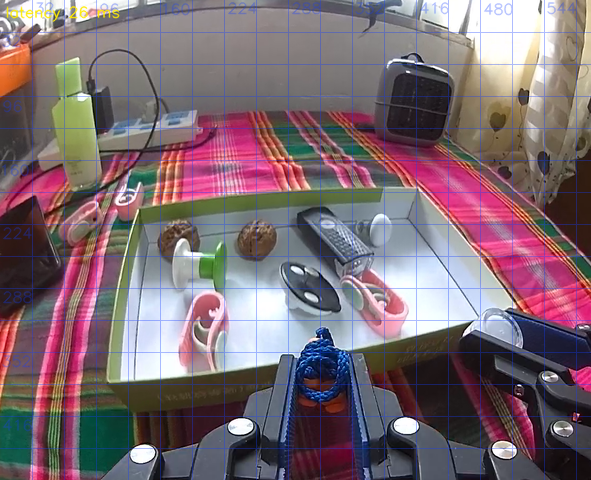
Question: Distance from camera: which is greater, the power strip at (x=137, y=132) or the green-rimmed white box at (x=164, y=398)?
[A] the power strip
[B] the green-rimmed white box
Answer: A

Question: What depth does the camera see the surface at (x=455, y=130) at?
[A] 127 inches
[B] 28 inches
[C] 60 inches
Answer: B

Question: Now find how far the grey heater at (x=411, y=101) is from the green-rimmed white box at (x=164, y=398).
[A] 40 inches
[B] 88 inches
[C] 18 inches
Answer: C

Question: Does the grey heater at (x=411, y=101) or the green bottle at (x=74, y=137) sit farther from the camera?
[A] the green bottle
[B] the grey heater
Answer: B

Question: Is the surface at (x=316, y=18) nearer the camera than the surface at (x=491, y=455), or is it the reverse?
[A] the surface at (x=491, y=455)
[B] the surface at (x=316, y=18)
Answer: A

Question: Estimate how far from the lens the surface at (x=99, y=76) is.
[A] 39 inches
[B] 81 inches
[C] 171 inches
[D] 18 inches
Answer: D

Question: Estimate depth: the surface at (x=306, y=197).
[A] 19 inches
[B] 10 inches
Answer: B

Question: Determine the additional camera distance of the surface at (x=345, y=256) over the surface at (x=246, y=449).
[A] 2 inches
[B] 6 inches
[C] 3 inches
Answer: B

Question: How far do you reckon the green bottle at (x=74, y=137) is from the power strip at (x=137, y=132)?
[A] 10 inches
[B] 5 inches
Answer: B

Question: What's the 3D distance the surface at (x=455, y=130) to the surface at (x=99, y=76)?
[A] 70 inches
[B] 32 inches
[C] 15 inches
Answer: B

